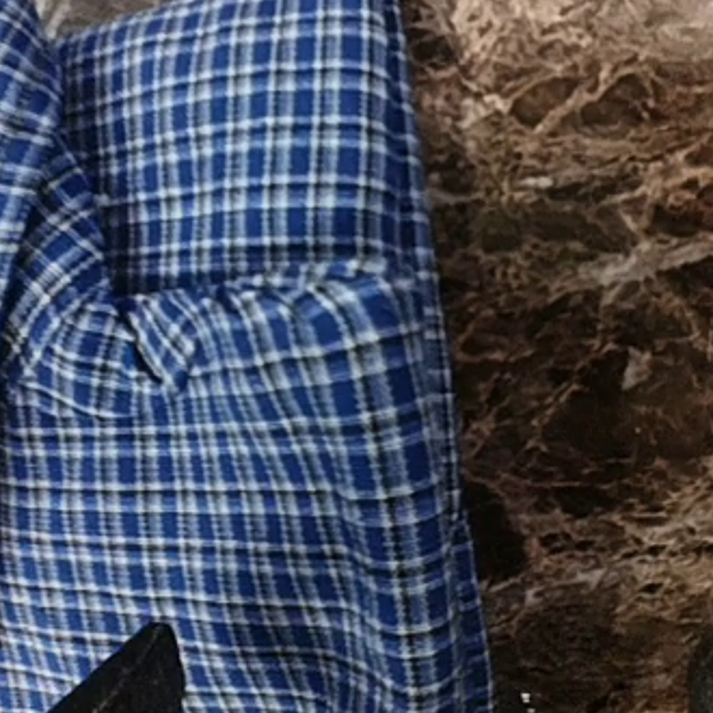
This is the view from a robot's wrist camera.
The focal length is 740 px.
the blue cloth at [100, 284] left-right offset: left by 53 mm
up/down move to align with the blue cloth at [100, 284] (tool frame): up by 41 mm
